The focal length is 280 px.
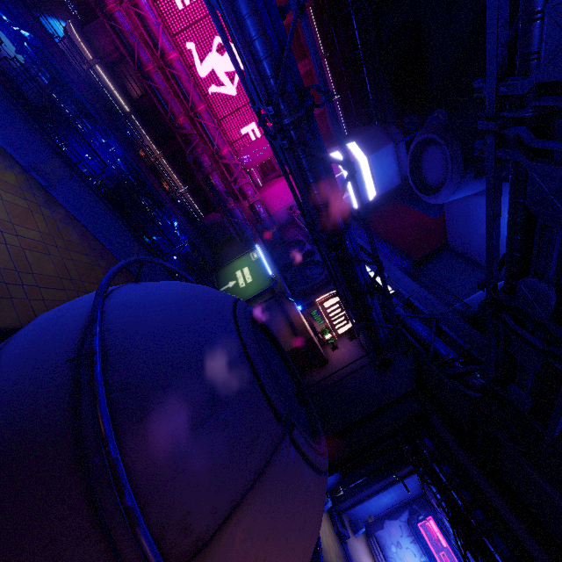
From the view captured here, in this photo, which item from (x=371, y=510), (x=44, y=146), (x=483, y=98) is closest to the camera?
(x=44, y=146)

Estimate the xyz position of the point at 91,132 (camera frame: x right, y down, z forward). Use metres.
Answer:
(-16.28, -12.80, 24.17)

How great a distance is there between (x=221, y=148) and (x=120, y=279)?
2756cm

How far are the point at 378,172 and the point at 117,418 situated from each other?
4183 cm

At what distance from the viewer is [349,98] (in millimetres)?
44812

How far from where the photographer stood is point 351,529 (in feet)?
80.5

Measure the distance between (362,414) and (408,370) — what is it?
4.07 metres

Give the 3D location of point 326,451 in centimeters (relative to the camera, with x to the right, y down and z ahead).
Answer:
(96, 361, 595)

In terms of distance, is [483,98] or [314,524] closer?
[314,524]

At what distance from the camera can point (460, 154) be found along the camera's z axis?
1909 cm

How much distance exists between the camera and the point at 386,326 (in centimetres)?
1584

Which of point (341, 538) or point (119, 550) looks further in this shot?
point (341, 538)

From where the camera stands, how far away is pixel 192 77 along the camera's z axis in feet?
105

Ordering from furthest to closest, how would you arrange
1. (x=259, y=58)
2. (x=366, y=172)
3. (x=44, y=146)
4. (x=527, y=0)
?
(x=366, y=172) > (x=44, y=146) > (x=259, y=58) > (x=527, y=0)

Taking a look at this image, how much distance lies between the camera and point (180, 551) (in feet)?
10.6

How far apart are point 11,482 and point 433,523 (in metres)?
35.7

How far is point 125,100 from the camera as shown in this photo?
31.3m

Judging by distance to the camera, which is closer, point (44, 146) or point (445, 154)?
point (44, 146)

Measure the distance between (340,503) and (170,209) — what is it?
2888cm

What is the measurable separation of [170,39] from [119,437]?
37015 mm

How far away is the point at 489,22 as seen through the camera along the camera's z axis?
4.14 metres

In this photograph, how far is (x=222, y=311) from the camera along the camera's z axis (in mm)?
5445

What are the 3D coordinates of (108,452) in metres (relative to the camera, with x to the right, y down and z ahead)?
(-1.80, 1.79, 2.93)
